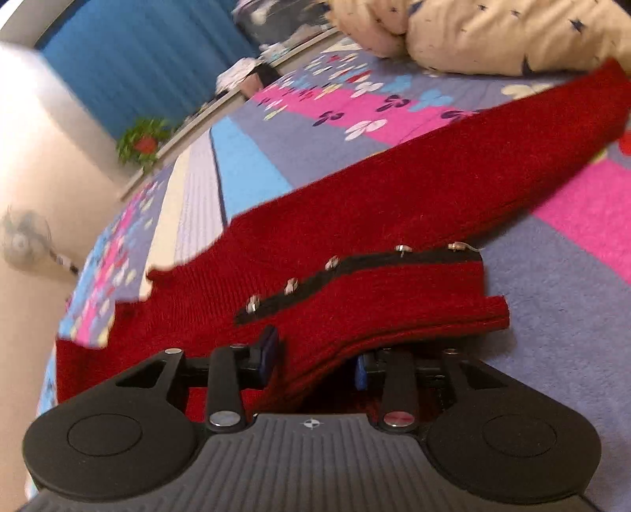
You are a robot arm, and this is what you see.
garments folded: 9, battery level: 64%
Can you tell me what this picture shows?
A black gripper is at a red knitted garment with a dark button strip, lying on a colorful patterned bedspread in a room with a fan and a plant in the background.
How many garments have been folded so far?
9 garments have been folded so far.
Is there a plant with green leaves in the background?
Yes, there is a leafy green plant in the background on the left.
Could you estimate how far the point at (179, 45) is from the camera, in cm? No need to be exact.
163
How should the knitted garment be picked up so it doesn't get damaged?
Grip it gently by a thick fold of fabric and avoid pulling on the buttons or stretching the knit.
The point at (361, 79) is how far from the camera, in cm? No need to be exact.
55
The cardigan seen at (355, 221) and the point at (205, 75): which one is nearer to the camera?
cardigan seen at (355, 221)
